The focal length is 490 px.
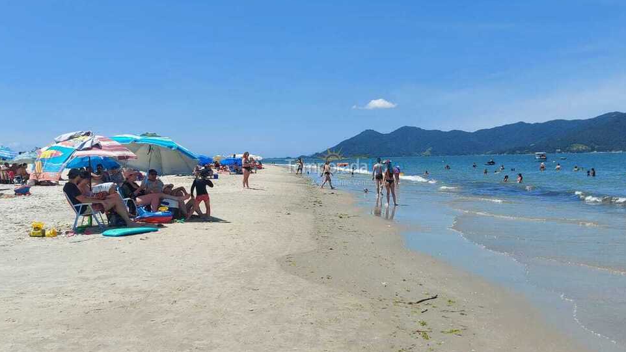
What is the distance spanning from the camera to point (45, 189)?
2248cm

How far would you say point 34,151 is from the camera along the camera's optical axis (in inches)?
1388

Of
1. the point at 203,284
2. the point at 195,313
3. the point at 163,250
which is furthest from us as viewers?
the point at 163,250

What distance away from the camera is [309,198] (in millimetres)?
21420

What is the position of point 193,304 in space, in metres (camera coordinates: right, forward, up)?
(-1.25, 5.18, -1.36)

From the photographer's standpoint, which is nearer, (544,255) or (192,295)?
(192,295)

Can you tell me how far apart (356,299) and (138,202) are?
23.5 feet

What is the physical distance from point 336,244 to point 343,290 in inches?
137

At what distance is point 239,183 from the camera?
2982cm

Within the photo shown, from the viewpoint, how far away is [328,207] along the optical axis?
17.7m

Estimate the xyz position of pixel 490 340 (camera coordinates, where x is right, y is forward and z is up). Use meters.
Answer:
(1.76, 4.64, -1.63)

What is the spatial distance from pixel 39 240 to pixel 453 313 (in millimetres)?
7402

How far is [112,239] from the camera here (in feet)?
29.6

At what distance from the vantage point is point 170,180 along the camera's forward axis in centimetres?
3196

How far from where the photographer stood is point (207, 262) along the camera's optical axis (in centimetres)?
715

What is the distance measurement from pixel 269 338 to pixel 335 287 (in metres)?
1.98

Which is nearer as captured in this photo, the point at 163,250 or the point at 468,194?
the point at 163,250

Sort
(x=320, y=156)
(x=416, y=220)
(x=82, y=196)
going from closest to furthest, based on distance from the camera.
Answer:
(x=82, y=196)
(x=416, y=220)
(x=320, y=156)

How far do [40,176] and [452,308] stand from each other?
23.5 m

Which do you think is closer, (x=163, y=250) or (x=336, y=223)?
(x=163, y=250)

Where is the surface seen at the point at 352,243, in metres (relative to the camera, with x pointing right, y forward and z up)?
(0.81, 9.85, -1.39)

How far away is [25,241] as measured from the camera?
893cm

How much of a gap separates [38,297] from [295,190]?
2021 centimetres
